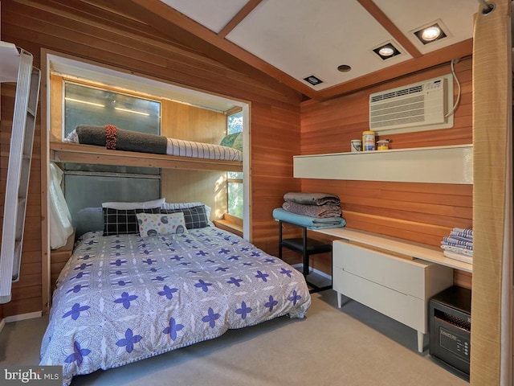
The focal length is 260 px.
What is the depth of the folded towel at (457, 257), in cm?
163.5
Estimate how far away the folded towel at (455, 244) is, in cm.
167.4
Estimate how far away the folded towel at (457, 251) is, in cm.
165.1
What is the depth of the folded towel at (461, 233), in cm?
168.6
